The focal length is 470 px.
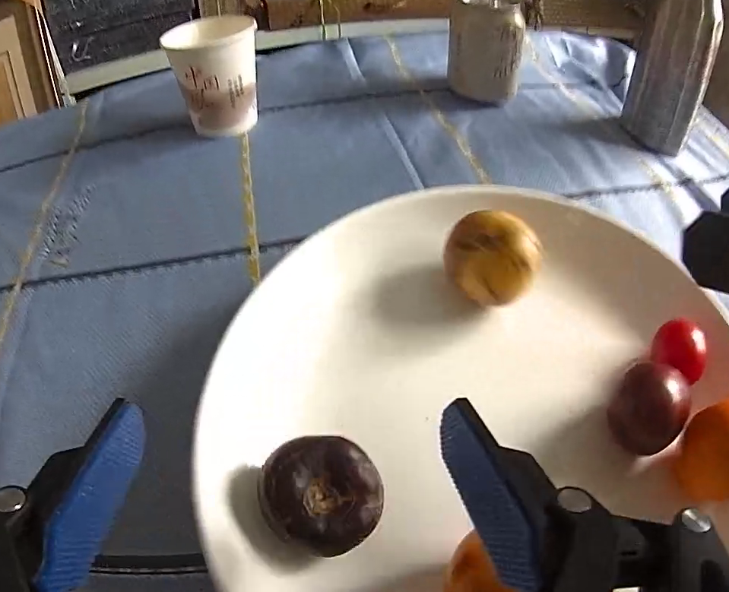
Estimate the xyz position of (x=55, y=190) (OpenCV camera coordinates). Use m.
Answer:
(-0.235, -0.082, 0.296)

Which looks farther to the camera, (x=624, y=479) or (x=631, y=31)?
(x=631, y=31)

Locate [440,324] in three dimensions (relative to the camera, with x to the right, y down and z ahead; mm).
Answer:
(36, 13, 217)

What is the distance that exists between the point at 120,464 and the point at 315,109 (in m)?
0.335

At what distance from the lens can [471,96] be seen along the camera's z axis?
0.369 m

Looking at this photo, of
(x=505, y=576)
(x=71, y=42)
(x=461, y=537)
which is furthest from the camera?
(x=71, y=42)

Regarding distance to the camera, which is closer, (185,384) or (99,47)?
(185,384)

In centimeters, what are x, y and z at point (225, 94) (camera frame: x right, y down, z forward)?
(-9.8, -14.8, 30.8)

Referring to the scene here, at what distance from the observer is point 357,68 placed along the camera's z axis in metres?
0.408

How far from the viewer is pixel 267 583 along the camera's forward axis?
0.126 m

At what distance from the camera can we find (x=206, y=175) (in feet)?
0.996

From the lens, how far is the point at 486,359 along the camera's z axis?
206mm

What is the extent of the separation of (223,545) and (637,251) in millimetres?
235

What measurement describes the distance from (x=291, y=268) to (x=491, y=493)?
13.5cm

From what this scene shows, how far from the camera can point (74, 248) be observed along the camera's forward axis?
0.256 m

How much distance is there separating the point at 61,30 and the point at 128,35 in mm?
181

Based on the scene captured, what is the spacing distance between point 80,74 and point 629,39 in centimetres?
166.8

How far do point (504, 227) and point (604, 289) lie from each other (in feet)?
0.246

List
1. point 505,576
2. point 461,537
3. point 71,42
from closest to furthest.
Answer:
point 505,576 < point 461,537 < point 71,42

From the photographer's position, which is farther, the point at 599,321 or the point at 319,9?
the point at 319,9

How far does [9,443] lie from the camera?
17.0 centimetres

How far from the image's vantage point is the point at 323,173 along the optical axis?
0.998ft

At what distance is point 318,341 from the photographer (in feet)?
0.650
